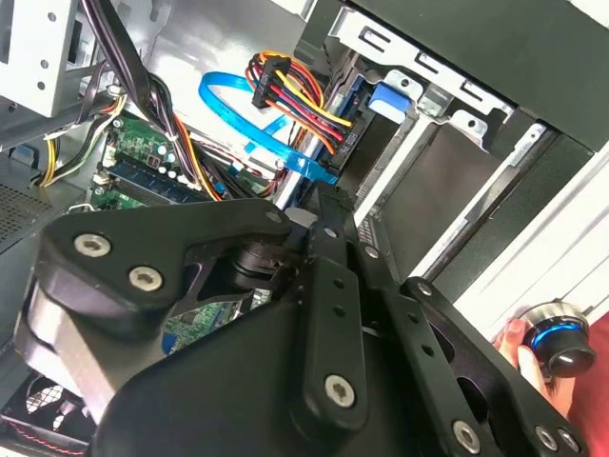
Comparing pixel [358, 408] and pixel [507, 368], the smaller distance from the camera belongs to pixel [358, 408].
